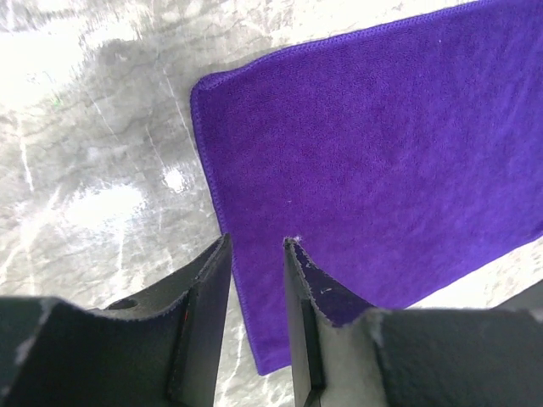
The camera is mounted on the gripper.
**Question:** my fingertips and the purple towel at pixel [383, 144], less than 10 cm apart? (Y/N)
**Answer:** N.

